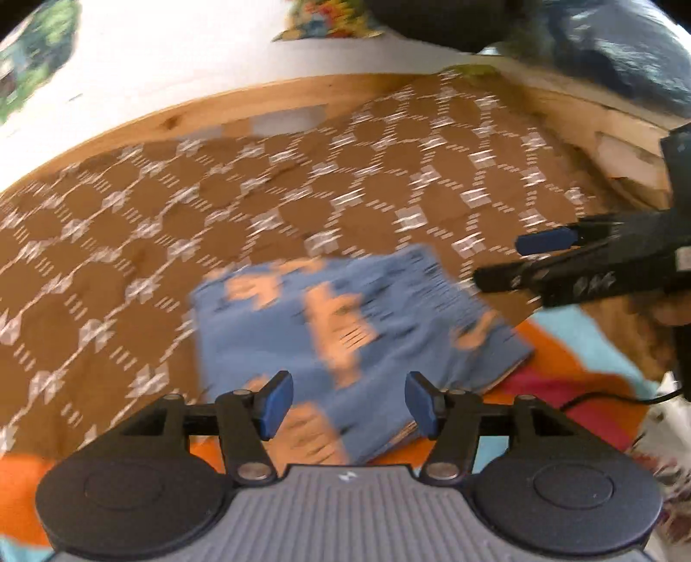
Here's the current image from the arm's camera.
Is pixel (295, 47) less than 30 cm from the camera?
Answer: no
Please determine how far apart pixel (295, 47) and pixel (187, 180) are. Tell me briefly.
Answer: Estimated: 34.9 cm.
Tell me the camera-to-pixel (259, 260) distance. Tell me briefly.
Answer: I'd estimate 33.5 cm.
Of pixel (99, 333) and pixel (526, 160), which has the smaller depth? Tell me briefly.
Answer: The nearer one is pixel (99, 333).
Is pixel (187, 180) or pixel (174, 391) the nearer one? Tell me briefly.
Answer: Pixel (174, 391), by the look of it.
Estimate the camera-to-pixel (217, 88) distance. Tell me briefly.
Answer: Roughly 45.6 cm.
